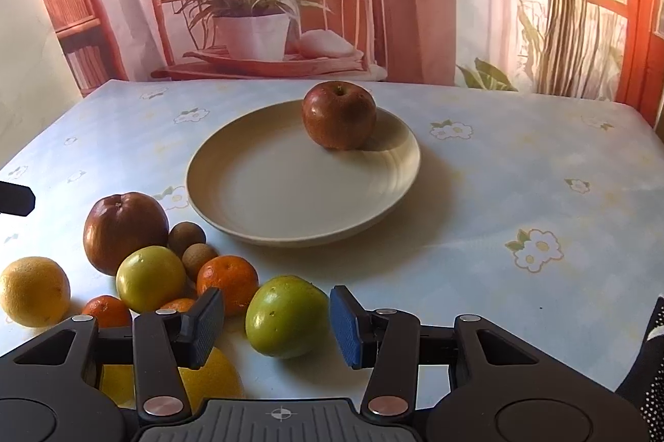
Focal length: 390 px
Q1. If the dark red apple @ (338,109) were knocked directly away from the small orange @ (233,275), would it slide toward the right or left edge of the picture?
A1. right

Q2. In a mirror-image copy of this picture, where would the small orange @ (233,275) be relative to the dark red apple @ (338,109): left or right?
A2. right

